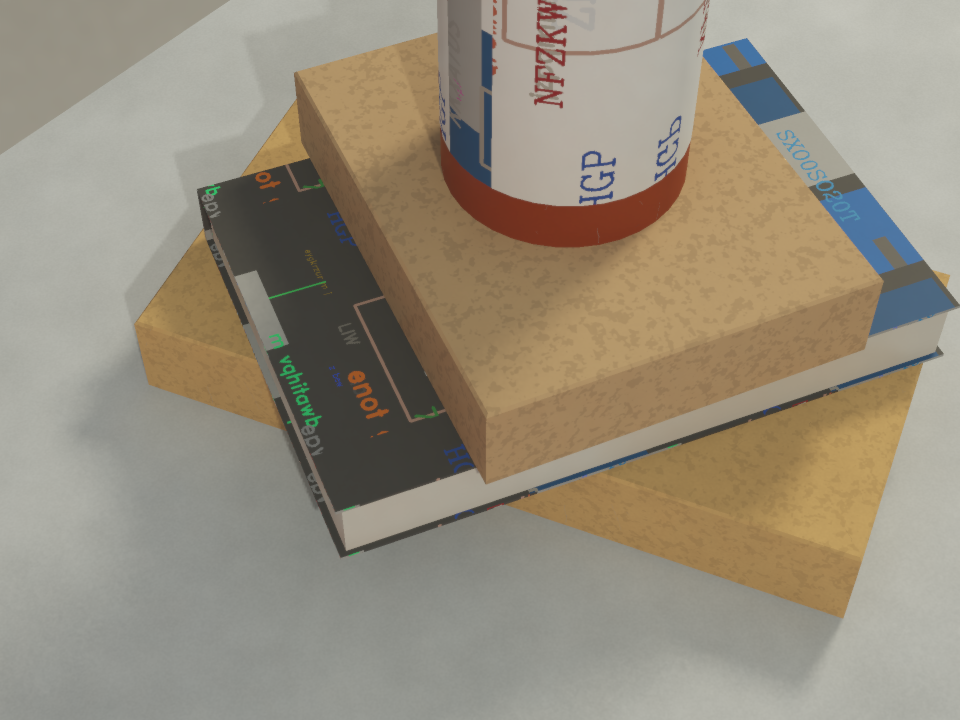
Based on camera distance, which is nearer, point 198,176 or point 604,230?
point 604,230

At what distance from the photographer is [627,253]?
422 millimetres

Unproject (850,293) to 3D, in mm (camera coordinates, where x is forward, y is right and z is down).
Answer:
(415, 93, -17)

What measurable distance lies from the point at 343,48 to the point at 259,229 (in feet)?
0.493

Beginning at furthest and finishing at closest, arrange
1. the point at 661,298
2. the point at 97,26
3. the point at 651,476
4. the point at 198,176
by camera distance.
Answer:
the point at 97,26, the point at 198,176, the point at 651,476, the point at 661,298

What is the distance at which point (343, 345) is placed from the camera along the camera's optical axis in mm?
440

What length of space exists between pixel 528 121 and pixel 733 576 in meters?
0.141

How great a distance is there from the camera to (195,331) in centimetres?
47.1

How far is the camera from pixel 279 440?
0.483 meters

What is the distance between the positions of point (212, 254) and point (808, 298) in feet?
0.589

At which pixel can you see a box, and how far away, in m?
(587, 312), 0.410 m

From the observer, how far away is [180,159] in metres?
0.559

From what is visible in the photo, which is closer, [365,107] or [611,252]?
[611,252]

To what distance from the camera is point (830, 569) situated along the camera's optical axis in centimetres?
43.0

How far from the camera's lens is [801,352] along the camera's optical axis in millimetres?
426

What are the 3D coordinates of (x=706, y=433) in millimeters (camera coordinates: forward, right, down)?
(447, 61, 20)

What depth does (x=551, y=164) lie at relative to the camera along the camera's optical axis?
0.402 meters

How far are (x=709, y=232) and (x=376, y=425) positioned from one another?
99 millimetres
